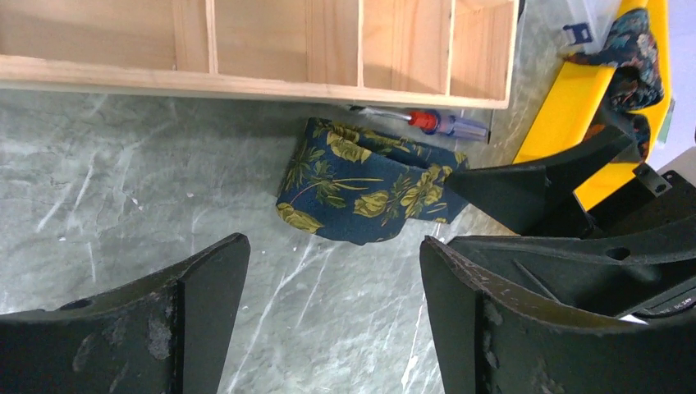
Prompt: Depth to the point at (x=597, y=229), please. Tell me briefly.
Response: Around 22.2 cm.

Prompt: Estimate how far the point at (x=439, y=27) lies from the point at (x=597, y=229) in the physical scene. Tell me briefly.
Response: Around 16.3 cm.

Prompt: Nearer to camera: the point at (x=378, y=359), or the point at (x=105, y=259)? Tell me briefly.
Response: That's the point at (x=105, y=259).

